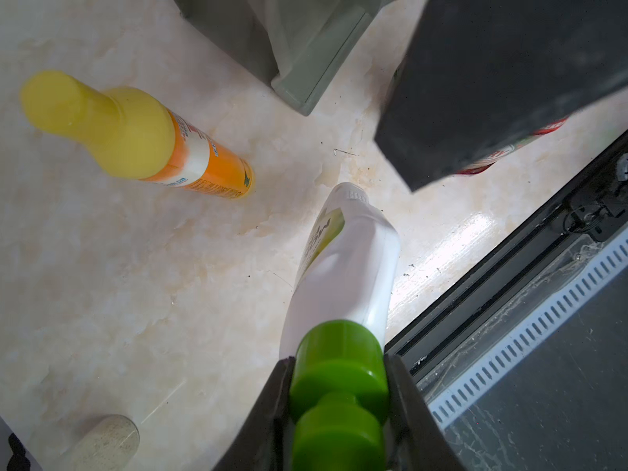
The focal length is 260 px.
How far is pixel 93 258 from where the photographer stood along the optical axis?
0.389m

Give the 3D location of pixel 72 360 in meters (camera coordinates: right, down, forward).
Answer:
(-0.331, 0.161, 0.399)

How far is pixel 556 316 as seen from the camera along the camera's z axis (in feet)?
1.113

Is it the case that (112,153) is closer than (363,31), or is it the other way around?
(112,153)

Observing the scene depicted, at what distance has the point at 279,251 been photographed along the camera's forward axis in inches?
14.52

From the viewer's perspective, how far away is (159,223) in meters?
0.379

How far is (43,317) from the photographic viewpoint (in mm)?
398

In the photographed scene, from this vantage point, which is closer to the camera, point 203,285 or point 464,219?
point 464,219

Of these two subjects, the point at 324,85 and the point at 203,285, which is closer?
the point at 324,85

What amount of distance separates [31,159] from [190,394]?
371 millimetres

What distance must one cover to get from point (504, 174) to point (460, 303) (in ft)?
0.581

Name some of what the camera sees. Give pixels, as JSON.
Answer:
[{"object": "white bottle", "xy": [344, 268]}]

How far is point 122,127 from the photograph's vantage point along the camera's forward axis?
15.2 cm

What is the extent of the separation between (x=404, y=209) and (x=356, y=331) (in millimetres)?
297

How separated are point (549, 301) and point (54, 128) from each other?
0.509 metres

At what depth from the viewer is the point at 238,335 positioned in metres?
0.380

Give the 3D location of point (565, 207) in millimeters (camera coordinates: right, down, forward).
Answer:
(345, -36, 333)

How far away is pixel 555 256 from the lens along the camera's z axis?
0.335m
